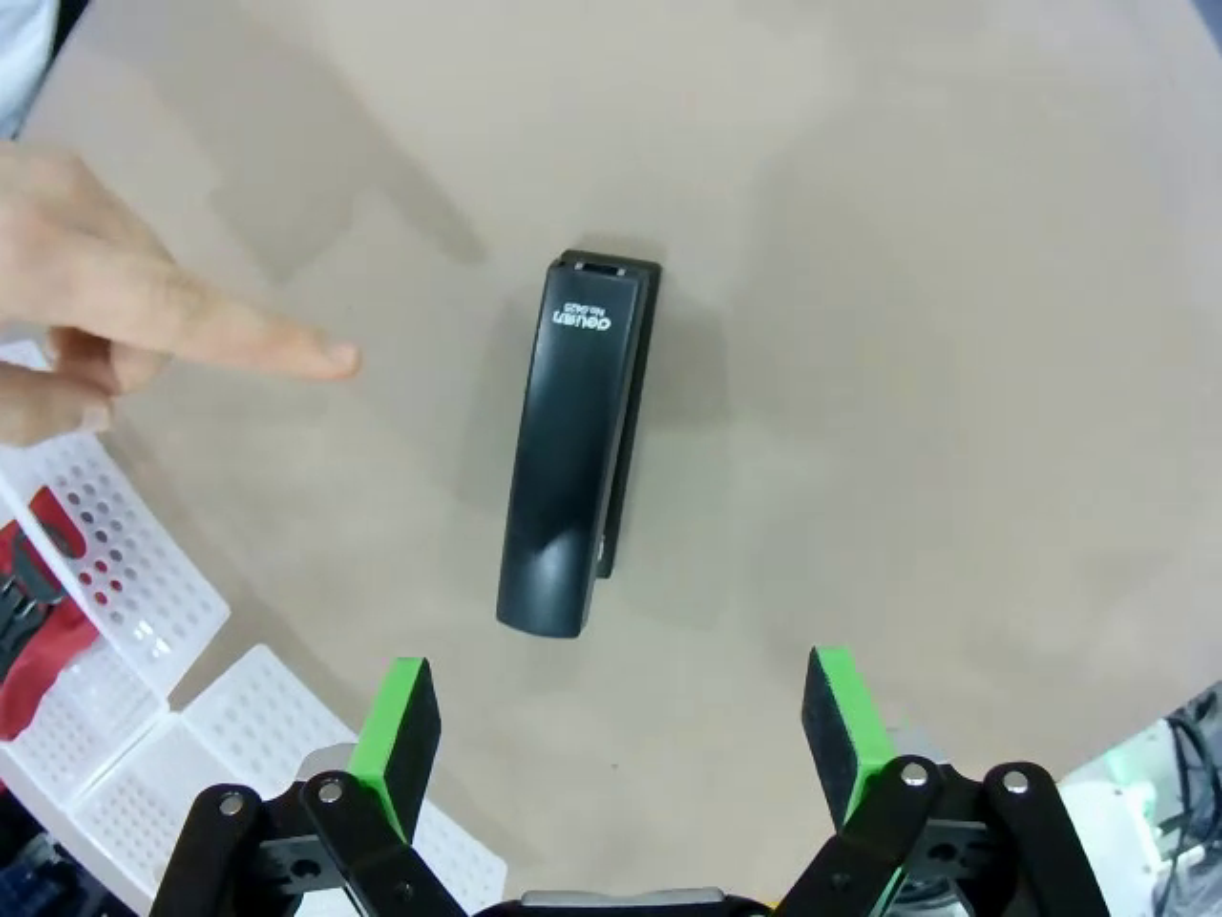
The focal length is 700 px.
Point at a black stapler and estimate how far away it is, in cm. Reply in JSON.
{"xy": [596, 316], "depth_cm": 19.2}
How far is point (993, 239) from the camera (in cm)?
19.4
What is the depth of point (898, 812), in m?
0.087
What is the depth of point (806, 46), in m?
0.180
